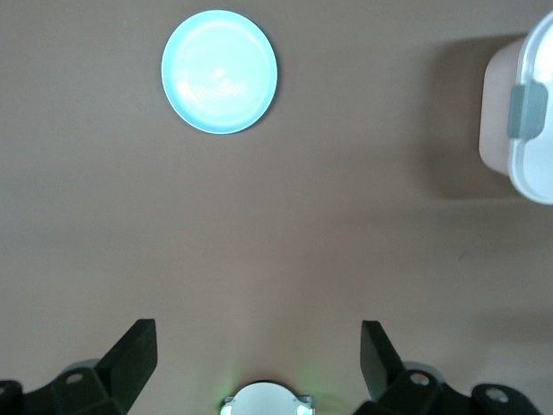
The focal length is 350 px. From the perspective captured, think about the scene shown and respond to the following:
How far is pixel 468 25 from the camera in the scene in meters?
0.527

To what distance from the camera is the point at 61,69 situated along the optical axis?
57.8 cm

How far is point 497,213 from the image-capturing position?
1.969 ft

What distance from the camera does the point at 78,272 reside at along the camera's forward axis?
67.4 cm

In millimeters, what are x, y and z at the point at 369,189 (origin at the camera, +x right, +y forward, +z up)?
(161, 602, 32)

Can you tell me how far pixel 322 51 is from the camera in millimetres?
549

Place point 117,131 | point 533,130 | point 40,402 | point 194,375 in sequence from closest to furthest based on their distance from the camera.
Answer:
point 40,402, point 533,130, point 117,131, point 194,375

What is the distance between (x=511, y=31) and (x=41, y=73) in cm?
75.5

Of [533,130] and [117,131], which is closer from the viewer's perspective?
[533,130]

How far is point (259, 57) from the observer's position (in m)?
0.547

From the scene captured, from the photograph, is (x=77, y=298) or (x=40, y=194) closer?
(x=40, y=194)

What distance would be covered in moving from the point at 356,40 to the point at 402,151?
192 mm

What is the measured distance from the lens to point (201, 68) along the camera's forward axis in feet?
1.833

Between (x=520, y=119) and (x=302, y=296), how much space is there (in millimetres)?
445

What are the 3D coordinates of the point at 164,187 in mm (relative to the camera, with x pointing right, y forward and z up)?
(-199, 621, 36)

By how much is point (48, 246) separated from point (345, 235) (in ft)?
1.843

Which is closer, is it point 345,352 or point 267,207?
point 267,207

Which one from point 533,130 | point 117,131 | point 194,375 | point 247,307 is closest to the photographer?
point 533,130

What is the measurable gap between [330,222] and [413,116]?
0.735 feet

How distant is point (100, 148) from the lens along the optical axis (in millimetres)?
608

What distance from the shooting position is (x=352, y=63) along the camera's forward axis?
0.551 m

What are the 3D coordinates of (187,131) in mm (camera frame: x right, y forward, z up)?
(-152, 593, 129)

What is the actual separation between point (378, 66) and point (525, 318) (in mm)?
545
